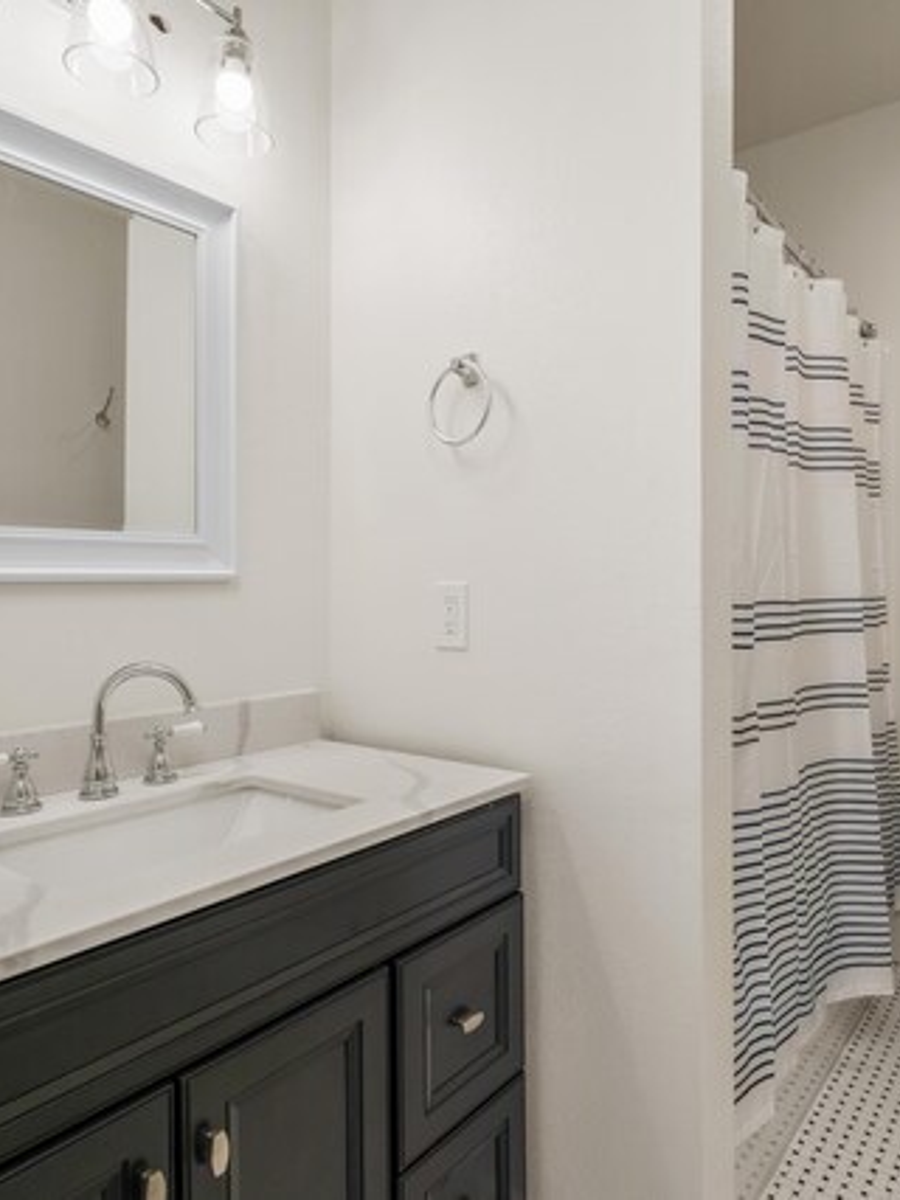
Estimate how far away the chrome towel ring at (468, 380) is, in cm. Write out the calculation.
Opposite edges: (460, 355), (460, 447)
True size ≈ 16.4 cm
Size in the image = 447 − 355 = 92 px
Focal length ≈ 830 px
Depth = focal length × true size ÷ size in the image = 830 × 16.4 ÷ 92 = 148.0 cm
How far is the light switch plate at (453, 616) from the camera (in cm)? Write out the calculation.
Opposite edges: (451, 582), (451, 651)
True size ≈ 12.5 cm
Size in the image = 651 − 582 = 69 px
Depth = focal length × true size ÷ size in the image = 830 × 12.5 ÷ 69 = 150.4 cm
